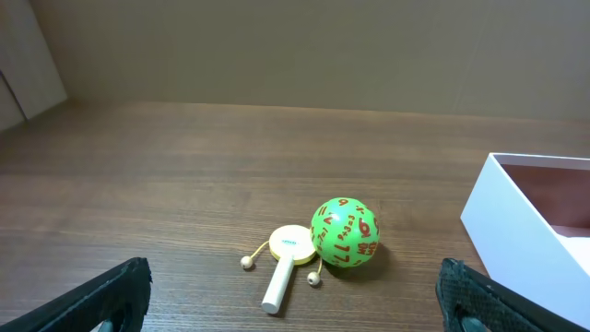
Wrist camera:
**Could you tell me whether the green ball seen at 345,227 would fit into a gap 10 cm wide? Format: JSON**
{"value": true}

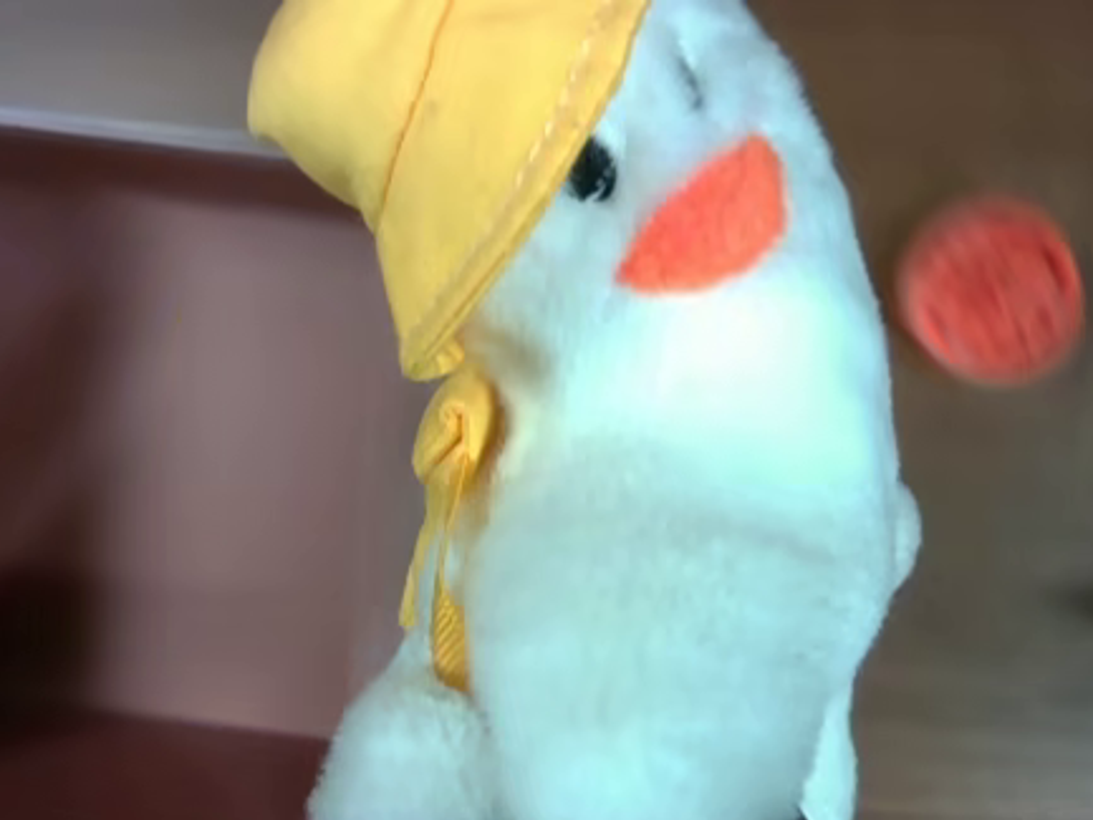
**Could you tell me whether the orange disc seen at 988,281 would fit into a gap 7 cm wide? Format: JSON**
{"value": true}

